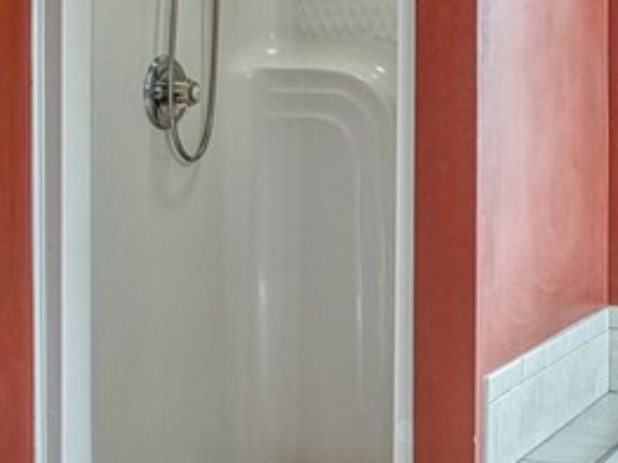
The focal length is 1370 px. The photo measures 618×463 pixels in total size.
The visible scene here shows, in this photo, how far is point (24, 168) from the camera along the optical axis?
2758 millimetres

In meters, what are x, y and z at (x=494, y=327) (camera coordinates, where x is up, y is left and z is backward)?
(-0.18, -0.34, -2.52)

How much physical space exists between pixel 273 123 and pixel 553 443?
1.10 m

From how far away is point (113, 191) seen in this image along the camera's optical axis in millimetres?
2956

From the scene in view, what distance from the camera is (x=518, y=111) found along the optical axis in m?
2.60

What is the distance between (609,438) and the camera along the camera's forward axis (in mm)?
2780

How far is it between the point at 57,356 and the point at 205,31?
35.4 inches

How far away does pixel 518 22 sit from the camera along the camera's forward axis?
101 inches

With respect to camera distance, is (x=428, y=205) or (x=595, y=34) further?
(x=595, y=34)

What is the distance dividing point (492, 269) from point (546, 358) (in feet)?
1.19

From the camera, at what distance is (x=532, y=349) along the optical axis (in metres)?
2.72

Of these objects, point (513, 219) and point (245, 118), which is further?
point (245, 118)

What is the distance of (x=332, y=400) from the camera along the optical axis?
3371mm

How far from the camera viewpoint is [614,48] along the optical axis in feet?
10.2

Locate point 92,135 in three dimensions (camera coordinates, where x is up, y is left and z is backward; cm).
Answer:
(20, 44, -287)

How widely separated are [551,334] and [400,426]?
1.52ft

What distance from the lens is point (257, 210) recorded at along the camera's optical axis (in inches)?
134

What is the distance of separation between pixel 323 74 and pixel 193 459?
0.97 meters

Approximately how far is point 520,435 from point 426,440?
232 mm

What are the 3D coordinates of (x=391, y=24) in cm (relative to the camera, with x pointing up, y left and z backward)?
(49, -20, -324)

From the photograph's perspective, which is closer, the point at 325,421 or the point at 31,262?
the point at 31,262
